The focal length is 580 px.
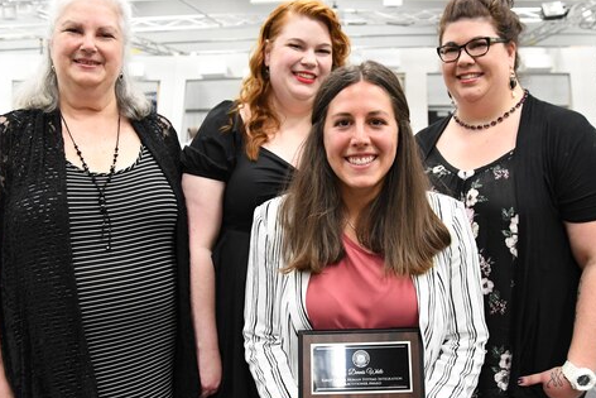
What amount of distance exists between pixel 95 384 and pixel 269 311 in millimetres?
544

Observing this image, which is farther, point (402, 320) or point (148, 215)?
point (148, 215)

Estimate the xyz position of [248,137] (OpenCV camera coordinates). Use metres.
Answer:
(-0.14, -0.18, 1.69)

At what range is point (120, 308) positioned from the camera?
5.10 ft

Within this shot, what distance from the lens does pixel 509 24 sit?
1.51m

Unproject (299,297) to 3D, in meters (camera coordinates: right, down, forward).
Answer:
(0.00, 0.22, 1.30)

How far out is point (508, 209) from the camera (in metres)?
1.43

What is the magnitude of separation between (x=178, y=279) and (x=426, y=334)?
73cm

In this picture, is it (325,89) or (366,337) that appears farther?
(325,89)

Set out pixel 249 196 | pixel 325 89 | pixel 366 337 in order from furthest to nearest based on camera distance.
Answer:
pixel 249 196 → pixel 325 89 → pixel 366 337

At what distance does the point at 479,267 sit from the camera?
1.37 m

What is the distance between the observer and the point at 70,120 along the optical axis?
1.65 metres

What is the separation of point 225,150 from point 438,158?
23.8 inches

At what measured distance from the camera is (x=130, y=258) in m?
1.56

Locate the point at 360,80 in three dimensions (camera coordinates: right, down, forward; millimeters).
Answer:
(143, -270, 1331)

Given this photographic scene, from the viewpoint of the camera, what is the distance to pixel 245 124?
171 cm

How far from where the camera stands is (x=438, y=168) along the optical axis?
1579 mm

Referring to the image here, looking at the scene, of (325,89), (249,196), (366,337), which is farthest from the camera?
(249,196)

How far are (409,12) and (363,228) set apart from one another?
29.1 ft

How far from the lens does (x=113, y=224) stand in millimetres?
1540

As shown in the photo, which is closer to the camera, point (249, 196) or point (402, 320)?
point (402, 320)

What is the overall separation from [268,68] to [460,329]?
0.95 metres

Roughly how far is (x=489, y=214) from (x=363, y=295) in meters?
0.41
